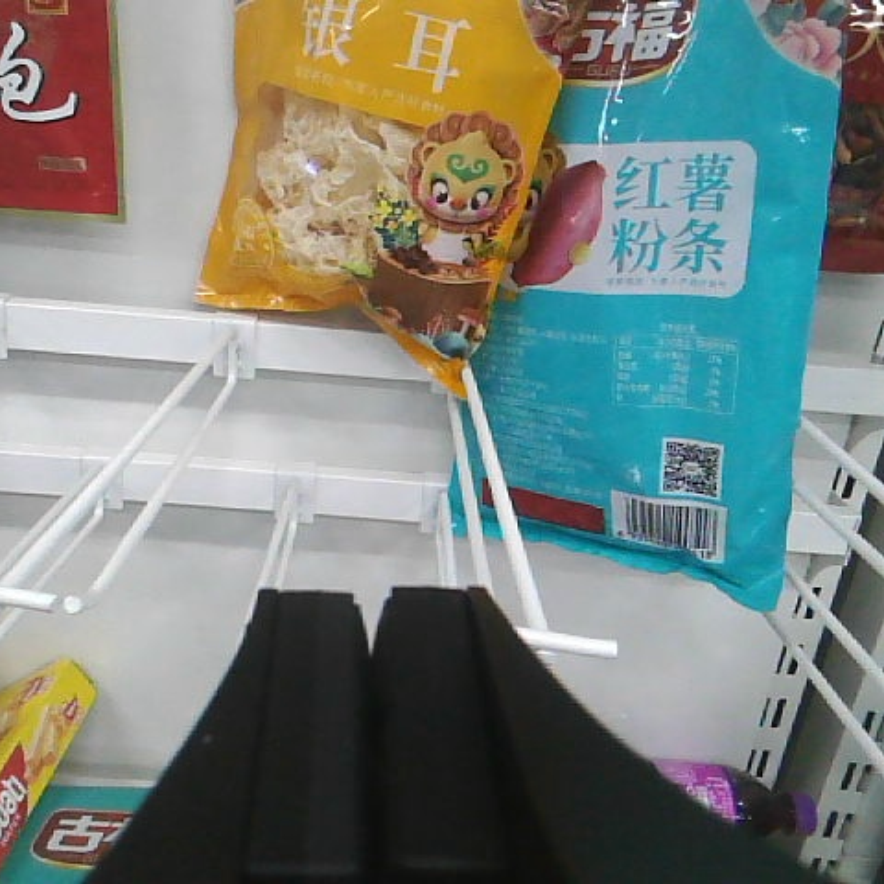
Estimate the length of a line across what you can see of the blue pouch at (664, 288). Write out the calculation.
Physical size: about 13.9 cm
Edge pixels: (513, 271), (811, 306)
Size in pixels = sqrt((811 - 513)^2 + (306 - 271)^2) = 300 px
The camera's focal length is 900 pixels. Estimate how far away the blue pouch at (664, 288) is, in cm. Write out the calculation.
Depth = focal length * physical size / size in pixels = 900 * 13.9 / 300 = 41.7 cm
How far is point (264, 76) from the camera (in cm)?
47.8
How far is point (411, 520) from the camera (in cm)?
58.4
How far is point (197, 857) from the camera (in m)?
0.07
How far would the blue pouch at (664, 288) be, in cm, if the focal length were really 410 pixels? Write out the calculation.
Depth = focal length * physical size / size in pixels = 410 * 13.9 / 300 = 19.0 cm
